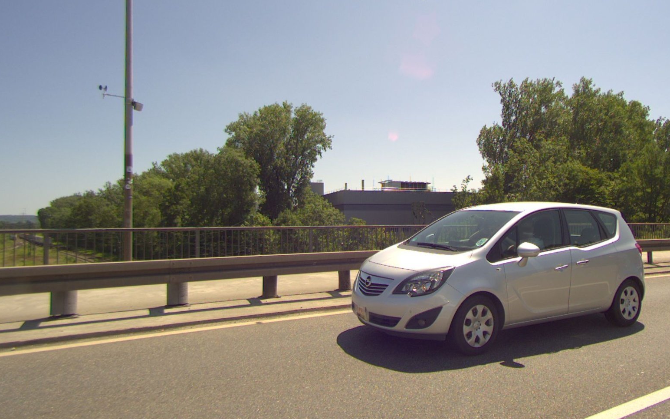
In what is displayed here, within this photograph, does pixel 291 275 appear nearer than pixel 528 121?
Yes

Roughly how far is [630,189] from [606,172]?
956 centimetres

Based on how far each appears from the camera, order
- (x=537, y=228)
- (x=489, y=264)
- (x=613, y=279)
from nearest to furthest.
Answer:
(x=489, y=264)
(x=537, y=228)
(x=613, y=279)

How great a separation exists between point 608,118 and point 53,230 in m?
77.1

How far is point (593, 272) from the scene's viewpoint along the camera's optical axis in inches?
201

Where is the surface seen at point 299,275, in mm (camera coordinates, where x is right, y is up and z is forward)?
(-674, -1257, 8519)

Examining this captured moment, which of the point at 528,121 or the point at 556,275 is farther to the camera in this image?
the point at 528,121

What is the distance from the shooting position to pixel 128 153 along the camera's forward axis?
344 inches

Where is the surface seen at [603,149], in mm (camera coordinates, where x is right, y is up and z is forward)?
(38704, 8352, 58407)

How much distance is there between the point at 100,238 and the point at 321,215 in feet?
167

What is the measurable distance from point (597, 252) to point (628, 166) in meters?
50.5

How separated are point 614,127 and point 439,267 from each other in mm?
78644

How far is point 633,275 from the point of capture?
5.44 meters

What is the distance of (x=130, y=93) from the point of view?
8.69 metres

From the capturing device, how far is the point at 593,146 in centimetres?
6470

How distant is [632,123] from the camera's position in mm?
66018

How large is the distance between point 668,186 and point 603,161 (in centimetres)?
1416

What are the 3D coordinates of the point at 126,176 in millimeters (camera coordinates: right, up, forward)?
(-4029, 613, 8710)

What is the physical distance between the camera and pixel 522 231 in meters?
4.72

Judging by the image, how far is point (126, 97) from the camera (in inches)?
343

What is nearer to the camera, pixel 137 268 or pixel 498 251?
pixel 498 251

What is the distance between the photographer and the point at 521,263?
15.1 ft

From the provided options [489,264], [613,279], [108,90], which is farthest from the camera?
[108,90]
